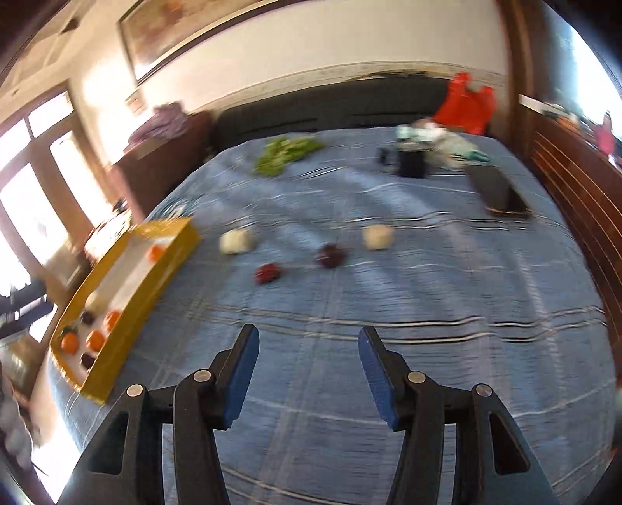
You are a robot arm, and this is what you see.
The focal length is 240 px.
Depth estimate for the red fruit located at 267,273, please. 258 mm.
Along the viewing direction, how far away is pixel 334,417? 152 mm.
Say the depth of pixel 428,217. 270 mm.
